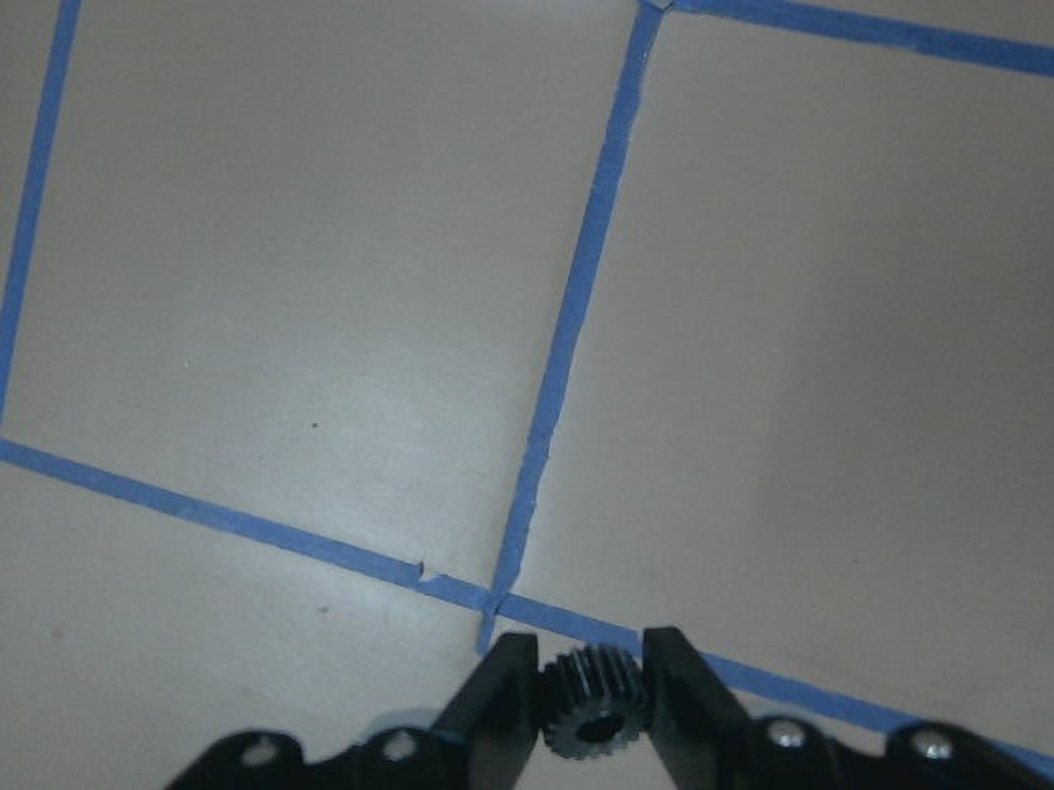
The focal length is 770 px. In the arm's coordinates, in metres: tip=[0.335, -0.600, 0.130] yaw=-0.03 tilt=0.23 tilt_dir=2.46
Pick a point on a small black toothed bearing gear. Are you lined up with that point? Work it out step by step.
Small black toothed bearing gear: at (588, 705)
Spot straight below the gripper: (627, 552)
Error right in the picture ≈ 0.004 m
Error up in the picture ≈ 0.004 m
Picture right, in the arm's axes = (cos(yaw), sin(yaw)) = (cos(-0.03), sin(-0.03)) = (1.000, -0.030)
Picture up, in the arm's axes = (-sin(yaw), cos(yaw)) = (0.030, 1.000)
Move = error right × picture right + error up × picture up = 0.004 × (1.000, -0.030) + 0.004 × (0.030, 1.000) = (0.004, 0.004) m
Goal = tip + move = (0.335, -0.600) + (0.004, 0.004) = (0.339, -0.596) m
Distance to move = √(0.004² + 0.004²) = 0.006 m
Lined up (within 0.02 m)? 0.006 < 0.02, so yes
